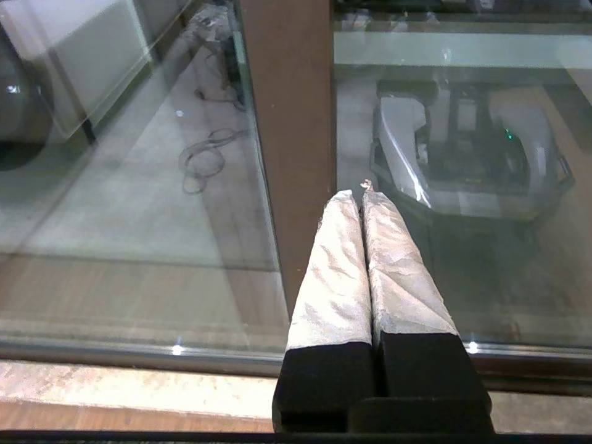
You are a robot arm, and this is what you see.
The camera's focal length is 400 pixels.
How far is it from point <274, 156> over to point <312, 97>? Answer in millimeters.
72 mm
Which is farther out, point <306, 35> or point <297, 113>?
point <297, 113>
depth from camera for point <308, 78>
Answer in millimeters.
329 mm
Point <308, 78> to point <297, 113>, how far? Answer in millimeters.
34 mm
